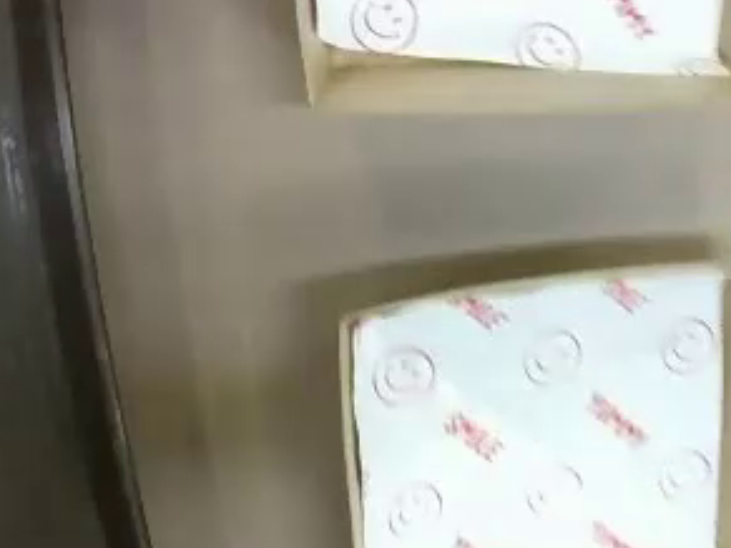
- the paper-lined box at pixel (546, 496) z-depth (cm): 27.8
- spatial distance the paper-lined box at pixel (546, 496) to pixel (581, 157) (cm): 10.6
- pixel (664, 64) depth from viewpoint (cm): 24.8
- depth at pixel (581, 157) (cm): 25.8
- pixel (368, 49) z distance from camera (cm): 23.9
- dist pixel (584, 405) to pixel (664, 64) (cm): 10.5
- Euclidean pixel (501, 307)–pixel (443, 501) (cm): 6.3
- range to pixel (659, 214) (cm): 26.5
